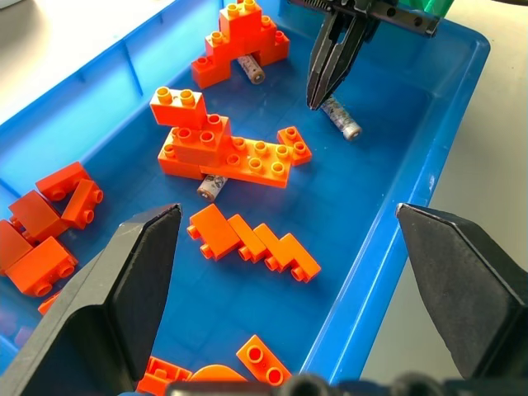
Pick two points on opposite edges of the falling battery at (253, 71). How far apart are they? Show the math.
Actual size: about 2.7 cm
Edges: (243, 56), (261, 82)
Size in the image = sqrt((261 - 243)^2 + (82 - 56)^2) = 32 px
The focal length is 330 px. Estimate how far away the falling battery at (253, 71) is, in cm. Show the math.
Depth = focal length * actual size / size in the image = 330 * 2.7 / 32 = 27.8 cm
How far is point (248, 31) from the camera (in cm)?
24.7
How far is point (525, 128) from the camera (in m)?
0.274
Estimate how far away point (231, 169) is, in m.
0.206
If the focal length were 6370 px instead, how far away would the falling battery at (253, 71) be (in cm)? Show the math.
Depth = focal length * actual size / size in the image = 6370 * 2.7 / 32 = 537.5 cm
